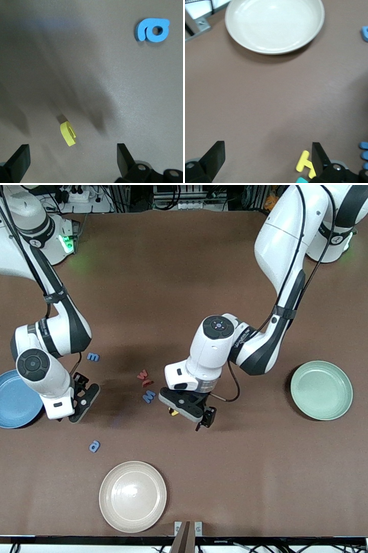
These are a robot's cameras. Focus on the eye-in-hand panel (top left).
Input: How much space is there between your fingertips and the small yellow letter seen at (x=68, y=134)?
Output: 16 millimetres
